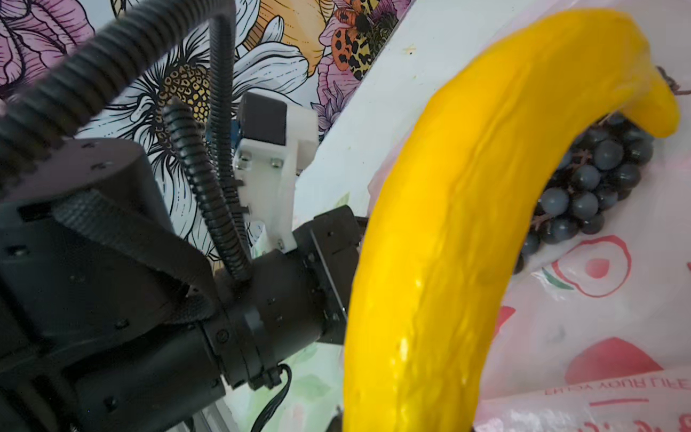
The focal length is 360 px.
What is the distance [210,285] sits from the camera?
163mm

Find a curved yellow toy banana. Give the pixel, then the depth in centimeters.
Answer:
(452, 236), 5.9 centimeters

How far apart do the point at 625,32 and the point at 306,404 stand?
13.62 inches

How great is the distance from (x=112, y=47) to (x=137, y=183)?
0.280ft

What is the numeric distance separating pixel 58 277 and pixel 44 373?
3.4cm

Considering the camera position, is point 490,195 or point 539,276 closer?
point 490,195

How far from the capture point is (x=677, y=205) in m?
0.214

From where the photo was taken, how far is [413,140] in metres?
0.069

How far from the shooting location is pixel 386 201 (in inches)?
2.69

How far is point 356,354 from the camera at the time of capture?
6.7cm

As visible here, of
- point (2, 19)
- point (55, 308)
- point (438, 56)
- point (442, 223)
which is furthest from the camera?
point (438, 56)

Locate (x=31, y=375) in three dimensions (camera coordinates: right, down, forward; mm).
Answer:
(-106, 51, 140)

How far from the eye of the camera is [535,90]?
6.4 centimetres

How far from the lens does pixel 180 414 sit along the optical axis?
0.593 feet

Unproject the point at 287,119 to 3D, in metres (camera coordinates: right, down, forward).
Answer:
(-0.033, -0.054, 0.226)

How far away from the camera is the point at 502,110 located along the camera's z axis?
0.062 metres

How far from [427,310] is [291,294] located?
0.145 metres

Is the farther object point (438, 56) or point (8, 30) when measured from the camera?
point (438, 56)
